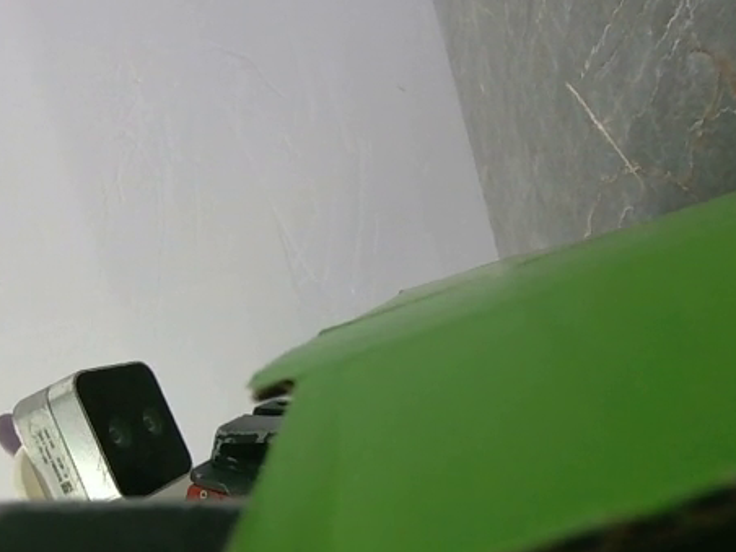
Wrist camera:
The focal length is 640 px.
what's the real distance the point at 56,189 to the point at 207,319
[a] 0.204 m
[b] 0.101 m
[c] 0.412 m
a
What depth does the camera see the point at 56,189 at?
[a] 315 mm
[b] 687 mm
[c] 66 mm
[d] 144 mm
b
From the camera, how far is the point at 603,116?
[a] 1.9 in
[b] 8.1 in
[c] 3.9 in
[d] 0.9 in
b
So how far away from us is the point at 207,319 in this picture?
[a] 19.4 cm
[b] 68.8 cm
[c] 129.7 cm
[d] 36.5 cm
b
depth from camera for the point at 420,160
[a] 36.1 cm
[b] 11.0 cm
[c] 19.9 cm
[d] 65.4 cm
d
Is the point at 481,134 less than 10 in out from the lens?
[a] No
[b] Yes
a
